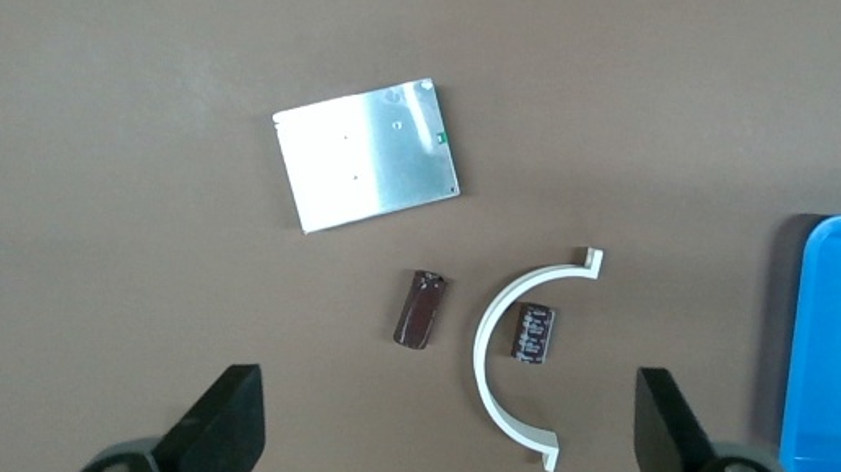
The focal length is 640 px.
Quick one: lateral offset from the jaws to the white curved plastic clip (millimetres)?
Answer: 55 millimeters right.
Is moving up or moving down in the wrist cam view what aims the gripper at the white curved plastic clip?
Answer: Down.
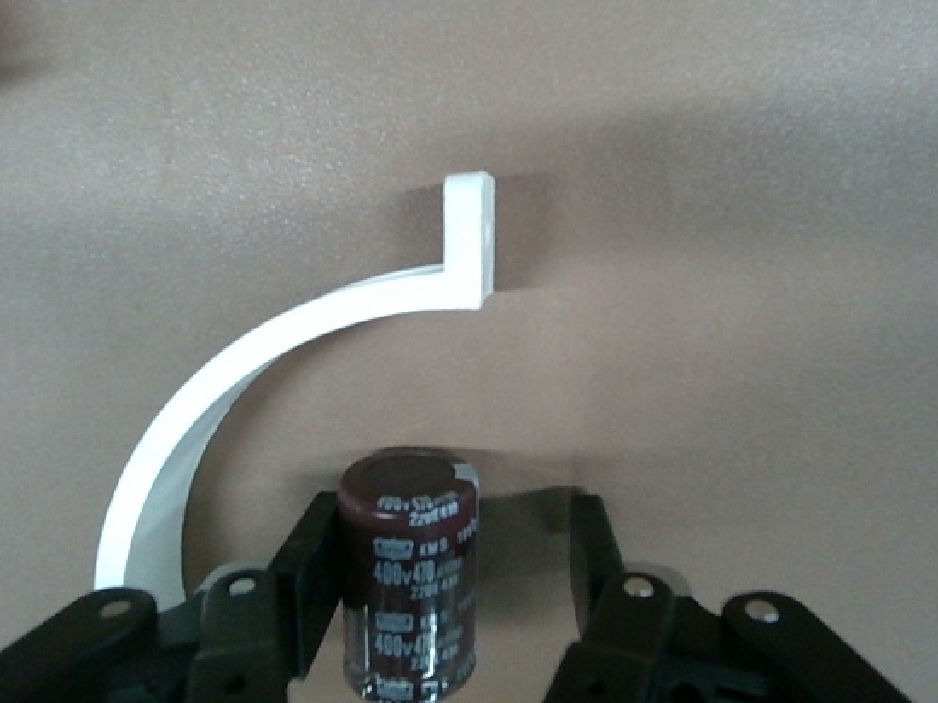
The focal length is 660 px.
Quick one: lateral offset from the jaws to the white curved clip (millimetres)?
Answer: 69 millimeters left.
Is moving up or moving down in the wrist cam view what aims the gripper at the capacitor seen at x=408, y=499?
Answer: Up.
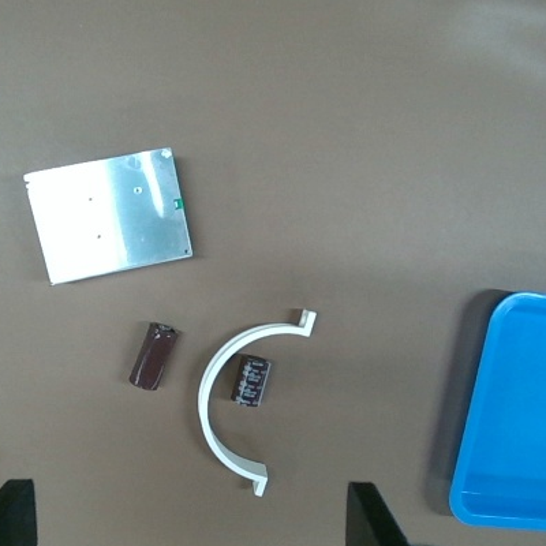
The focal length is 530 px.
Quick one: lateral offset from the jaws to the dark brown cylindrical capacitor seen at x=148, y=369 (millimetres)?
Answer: 64 millimeters left.
